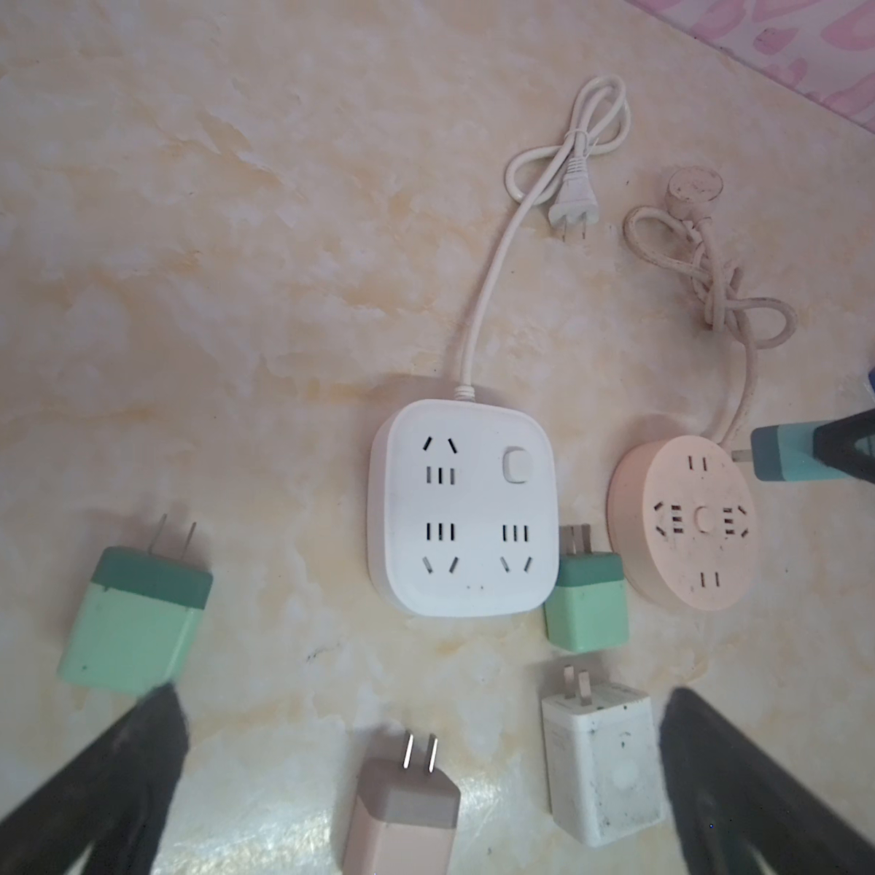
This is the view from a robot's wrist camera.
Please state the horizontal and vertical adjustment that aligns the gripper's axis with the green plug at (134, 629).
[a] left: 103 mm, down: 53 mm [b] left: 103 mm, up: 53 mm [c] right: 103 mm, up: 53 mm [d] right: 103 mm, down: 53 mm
[a] left: 103 mm, down: 53 mm
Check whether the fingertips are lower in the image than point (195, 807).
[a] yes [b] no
[b] no
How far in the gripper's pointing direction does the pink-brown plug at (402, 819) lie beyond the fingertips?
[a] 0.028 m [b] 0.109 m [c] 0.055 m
[c] 0.055 m
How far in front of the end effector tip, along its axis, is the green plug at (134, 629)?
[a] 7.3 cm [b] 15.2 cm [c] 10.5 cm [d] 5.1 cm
[a] 7.3 cm
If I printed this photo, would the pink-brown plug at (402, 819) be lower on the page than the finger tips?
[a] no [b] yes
[b] yes
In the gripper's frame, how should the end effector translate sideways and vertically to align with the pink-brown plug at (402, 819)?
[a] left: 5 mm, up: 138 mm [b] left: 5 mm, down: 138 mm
[b] left: 5 mm, down: 138 mm
